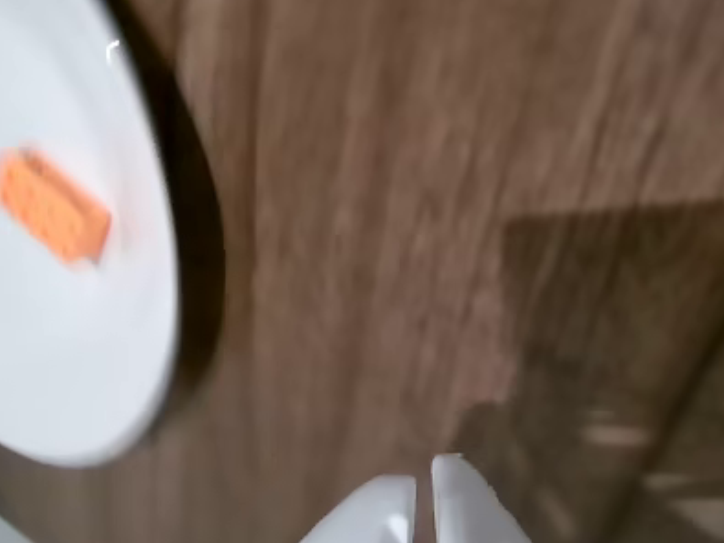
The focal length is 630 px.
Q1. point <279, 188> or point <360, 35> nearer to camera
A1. Point <360, 35>

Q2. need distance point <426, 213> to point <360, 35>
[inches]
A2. 1.7 inches

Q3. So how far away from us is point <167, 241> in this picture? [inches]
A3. 6.3 inches

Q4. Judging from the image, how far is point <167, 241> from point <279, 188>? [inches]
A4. 1.2 inches

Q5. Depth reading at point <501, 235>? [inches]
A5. 5.4 inches

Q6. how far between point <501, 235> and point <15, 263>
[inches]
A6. 7.1 inches

